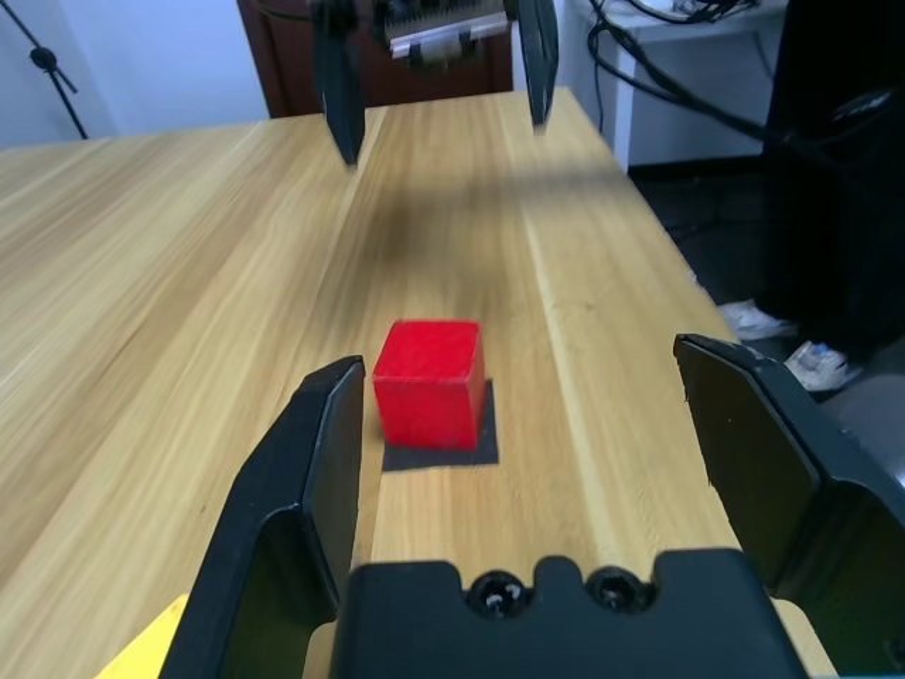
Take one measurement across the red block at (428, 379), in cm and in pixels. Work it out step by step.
Actual span: about 5.4 cm
Edges: (426, 446), (431, 320)
Span in pixels = sqrt((431 - 426)^2 + (446 - 320)^2) = 126 px
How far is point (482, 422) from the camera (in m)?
0.247
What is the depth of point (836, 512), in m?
0.072
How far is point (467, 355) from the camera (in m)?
0.222
